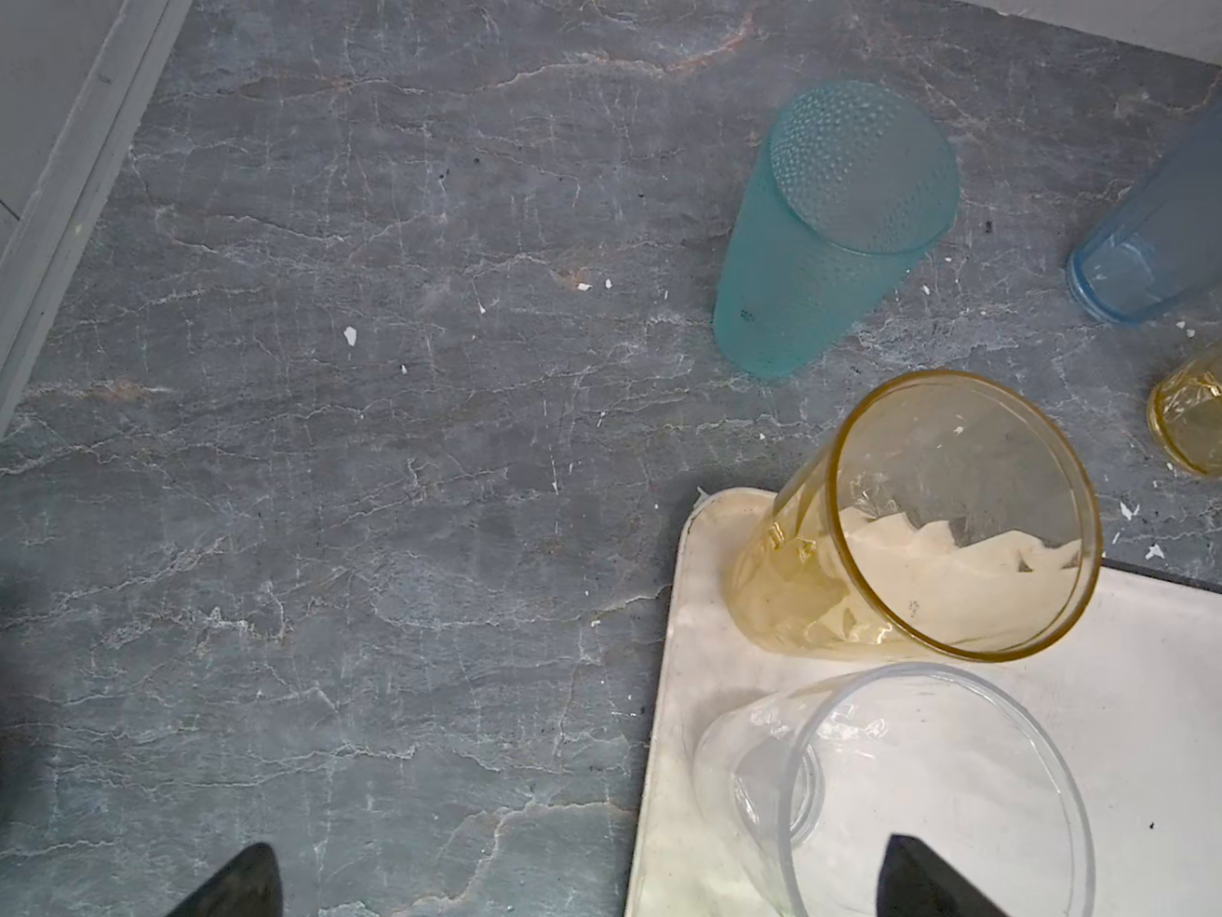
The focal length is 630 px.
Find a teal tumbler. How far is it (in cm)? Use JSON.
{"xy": [848, 205], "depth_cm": 24.3}
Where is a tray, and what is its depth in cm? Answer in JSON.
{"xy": [1220, 713], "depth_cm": 32.1}
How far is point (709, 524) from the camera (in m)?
0.32
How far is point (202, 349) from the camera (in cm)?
32.7
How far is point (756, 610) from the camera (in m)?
0.27
